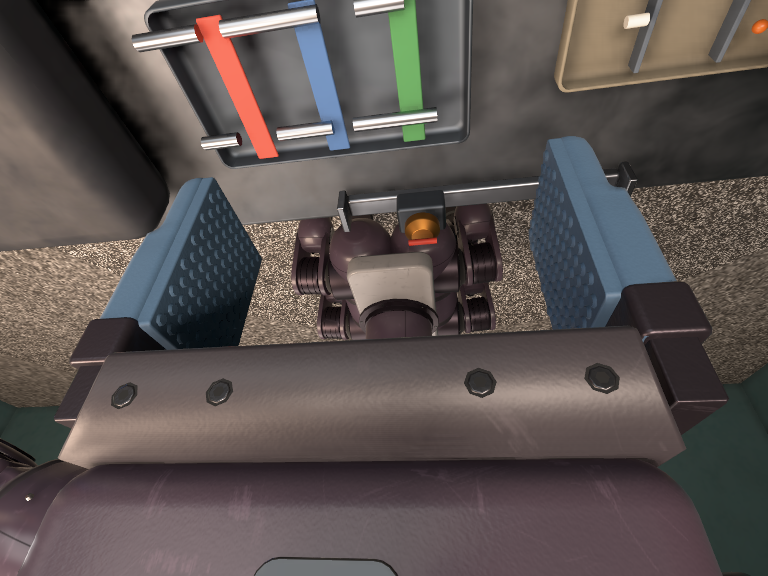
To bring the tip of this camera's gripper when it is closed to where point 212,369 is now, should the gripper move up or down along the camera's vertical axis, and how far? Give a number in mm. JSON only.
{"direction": "down", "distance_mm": 40}

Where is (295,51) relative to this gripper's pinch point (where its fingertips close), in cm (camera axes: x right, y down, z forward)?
(-7.2, -16.8, 20.1)

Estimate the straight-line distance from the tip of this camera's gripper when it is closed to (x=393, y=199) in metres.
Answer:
0.312

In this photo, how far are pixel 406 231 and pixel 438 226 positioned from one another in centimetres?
3.2

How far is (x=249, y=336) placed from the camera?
2.289 metres

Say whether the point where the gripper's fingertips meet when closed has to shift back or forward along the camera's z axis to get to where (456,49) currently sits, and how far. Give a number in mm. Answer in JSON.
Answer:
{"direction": "forward", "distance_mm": 197}

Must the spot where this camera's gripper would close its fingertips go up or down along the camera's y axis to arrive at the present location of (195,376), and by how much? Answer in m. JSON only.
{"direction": "down", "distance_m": 0.041}

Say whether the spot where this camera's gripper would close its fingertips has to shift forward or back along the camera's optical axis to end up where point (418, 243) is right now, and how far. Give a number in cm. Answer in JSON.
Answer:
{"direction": "forward", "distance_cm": 27.1}

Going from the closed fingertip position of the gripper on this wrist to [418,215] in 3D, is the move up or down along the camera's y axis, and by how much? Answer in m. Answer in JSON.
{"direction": "up", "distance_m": 0.046}

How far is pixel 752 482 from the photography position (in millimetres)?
2292

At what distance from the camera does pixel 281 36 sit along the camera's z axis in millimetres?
321

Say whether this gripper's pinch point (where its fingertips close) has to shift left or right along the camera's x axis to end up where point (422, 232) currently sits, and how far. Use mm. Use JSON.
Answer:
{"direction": "right", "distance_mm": 39}

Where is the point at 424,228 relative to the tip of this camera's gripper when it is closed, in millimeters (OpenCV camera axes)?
(41, -33, 267)

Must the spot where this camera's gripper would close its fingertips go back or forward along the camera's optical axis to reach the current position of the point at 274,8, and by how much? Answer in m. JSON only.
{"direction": "forward", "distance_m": 0.177}

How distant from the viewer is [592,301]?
0.082 meters

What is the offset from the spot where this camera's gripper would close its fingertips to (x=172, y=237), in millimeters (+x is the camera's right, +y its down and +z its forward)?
(-54, 12, -24)

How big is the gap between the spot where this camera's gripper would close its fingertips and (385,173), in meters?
0.314

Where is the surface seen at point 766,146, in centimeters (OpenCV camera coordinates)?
(37.1, -13.7, 39.1)

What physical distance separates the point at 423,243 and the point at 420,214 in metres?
0.029

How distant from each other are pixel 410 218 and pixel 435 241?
34 millimetres
